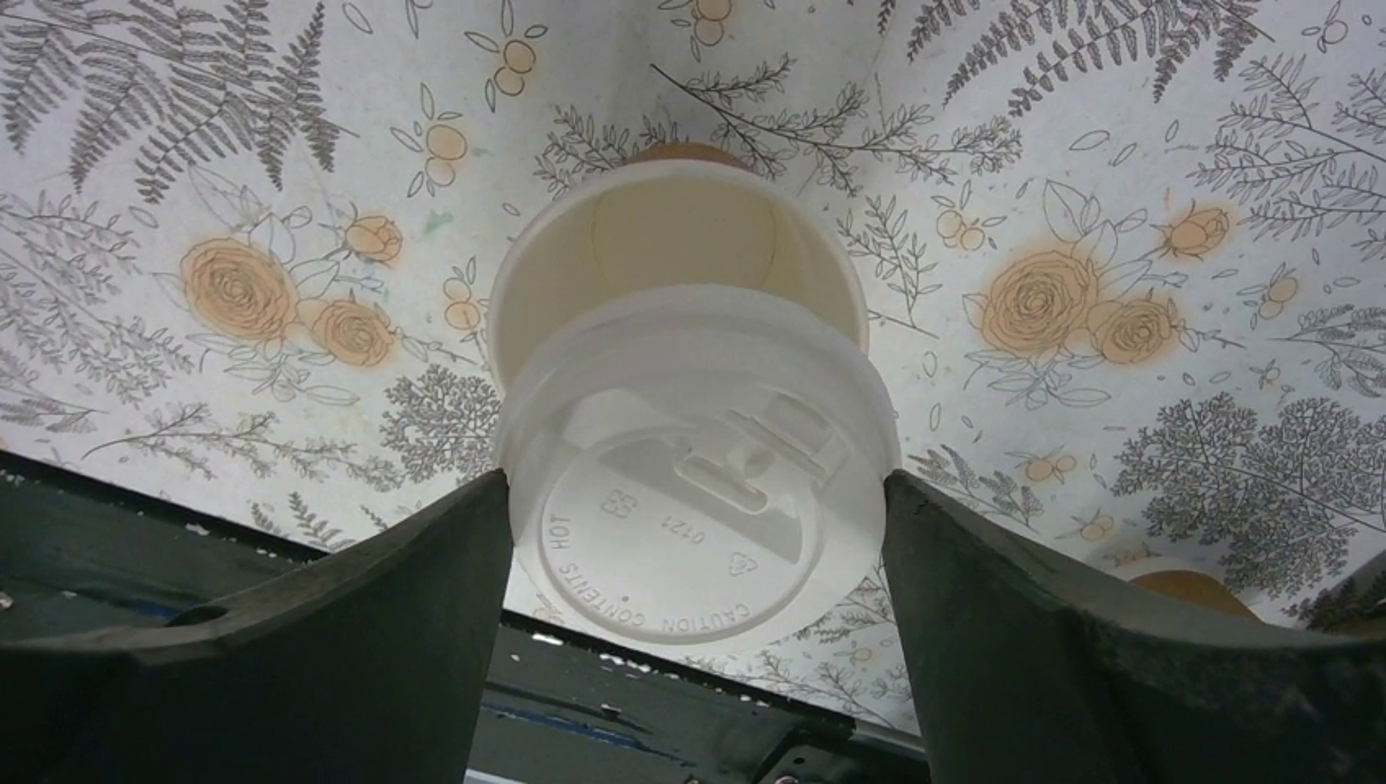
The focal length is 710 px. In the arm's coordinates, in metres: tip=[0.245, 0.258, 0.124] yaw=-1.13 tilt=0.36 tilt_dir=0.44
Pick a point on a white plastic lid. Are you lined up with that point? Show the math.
White plastic lid: at (703, 466)
Going straight down, the gripper lands at: (695, 486)
Error right in the picture ≈ 0.002 m
Error up in the picture ≈ 0.011 m
Picture right, in the arm's axes = (cos(yaw), sin(yaw)) = (cos(-1.13), sin(-1.13)) = (0.427, -0.904)
Picture up, in the arm's axes = (-sin(yaw), cos(yaw)) = (0.904, 0.427)
Move = error right × picture right + error up × picture up = 0.002 × (0.427, -0.904) + 0.011 × (0.904, 0.427) = (0.011, 0.003) m
Goal = tip + move = (0.245, 0.258) + (0.011, 0.003) = (0.256, 0.261) m
Distance to move = √(0.011² + 0.003²) = 0.011 m
Lined up (within 0.02 m)? 0.011 < 0.02, so yes
